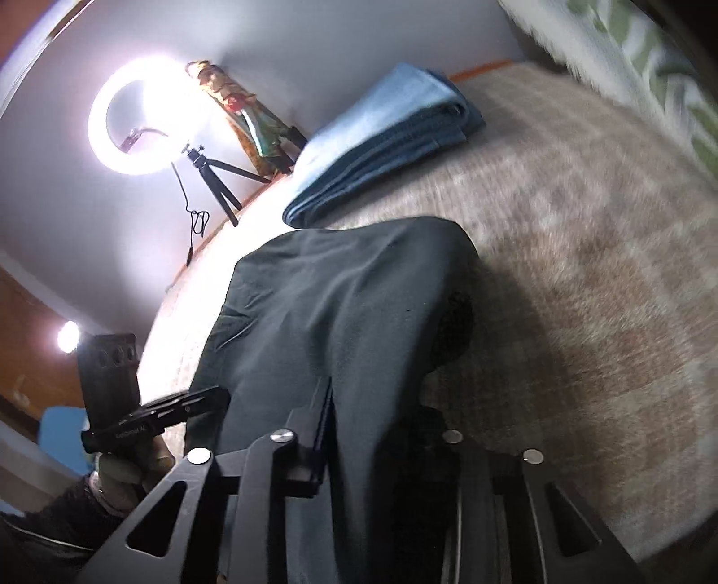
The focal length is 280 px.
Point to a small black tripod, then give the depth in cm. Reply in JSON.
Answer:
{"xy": [210, 178], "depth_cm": 49.8}

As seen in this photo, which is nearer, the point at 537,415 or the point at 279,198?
the point at 537,415

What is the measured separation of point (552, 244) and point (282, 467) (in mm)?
176

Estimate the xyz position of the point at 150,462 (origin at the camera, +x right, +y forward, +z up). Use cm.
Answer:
(-17.6, 15.3, -12.7)

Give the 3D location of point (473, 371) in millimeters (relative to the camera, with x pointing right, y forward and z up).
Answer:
(59, 132, -32)

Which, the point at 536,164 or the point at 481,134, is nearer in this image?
the point at 536,164

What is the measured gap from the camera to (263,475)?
0.060m

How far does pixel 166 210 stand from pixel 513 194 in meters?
0.875

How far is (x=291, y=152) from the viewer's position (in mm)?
507

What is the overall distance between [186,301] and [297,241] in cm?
45.5

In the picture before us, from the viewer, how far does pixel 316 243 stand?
216mm

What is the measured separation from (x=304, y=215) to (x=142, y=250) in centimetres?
89.7

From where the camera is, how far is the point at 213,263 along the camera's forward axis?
0.517 meters

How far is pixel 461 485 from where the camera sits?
5.3 centimetres

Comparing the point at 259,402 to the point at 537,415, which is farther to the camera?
the point at 259,402

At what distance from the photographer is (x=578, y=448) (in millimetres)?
82

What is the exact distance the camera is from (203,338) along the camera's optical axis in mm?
361

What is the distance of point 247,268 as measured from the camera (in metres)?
0.260
